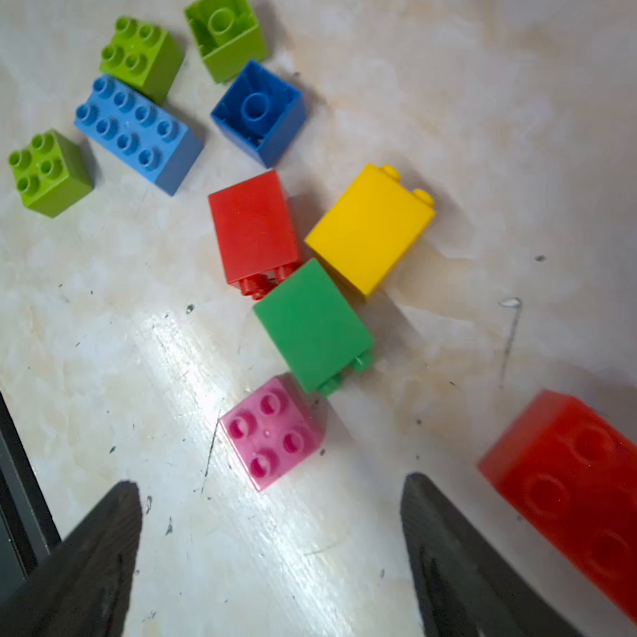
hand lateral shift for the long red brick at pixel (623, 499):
Right 8.4 centimetres.
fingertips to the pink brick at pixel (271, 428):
6.1 centimetres.
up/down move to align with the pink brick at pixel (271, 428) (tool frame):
Down 3.1 centimetres.
